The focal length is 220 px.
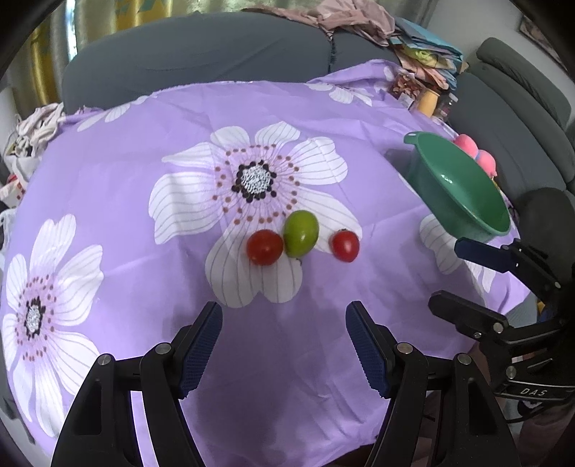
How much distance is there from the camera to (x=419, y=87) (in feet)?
1.488

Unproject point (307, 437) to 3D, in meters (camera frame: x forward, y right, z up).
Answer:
(0.104, 0.014, -0.123)

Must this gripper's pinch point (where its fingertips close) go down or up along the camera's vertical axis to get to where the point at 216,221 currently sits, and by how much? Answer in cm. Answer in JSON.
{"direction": "up", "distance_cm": 5.9}

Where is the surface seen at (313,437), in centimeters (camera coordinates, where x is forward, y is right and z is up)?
(10.4, 1.7, -12.3)

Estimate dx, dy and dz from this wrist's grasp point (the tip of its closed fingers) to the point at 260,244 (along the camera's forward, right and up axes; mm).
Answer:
(50, -21, 37)

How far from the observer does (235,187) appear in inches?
8.59

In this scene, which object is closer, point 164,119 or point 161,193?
point 161,193

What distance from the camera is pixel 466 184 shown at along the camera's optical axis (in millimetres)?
301

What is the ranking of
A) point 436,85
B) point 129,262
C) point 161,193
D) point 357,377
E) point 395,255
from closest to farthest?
point 357,377
point 129,262
point 161,193
point 395,255
point 436,85

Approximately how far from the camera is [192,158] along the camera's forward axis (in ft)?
0.704

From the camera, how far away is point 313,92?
428 millimetres

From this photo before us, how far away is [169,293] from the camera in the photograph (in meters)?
0.146

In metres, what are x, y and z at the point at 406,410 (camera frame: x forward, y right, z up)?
(0.043, 0.034, -0.047)

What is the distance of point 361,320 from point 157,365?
0.289 feet

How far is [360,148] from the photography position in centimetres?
27.6

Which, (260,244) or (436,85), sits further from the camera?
(436,85)

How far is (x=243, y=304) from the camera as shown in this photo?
171 mm

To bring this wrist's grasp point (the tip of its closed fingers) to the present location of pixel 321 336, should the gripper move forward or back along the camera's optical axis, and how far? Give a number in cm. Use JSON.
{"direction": "forward", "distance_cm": 3.8}

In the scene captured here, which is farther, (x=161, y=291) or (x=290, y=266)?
(x=290, y=266)

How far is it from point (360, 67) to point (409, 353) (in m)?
0.711

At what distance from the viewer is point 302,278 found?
196mm

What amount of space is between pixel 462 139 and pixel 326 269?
651 mm

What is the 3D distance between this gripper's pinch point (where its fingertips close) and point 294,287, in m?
0.060

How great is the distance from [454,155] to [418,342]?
33.9 cm

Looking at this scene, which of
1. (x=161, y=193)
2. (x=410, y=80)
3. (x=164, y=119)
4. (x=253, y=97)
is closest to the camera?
(x=161, y=193)

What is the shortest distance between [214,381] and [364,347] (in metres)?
0.105

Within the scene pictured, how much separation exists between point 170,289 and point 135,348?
2.32 inches
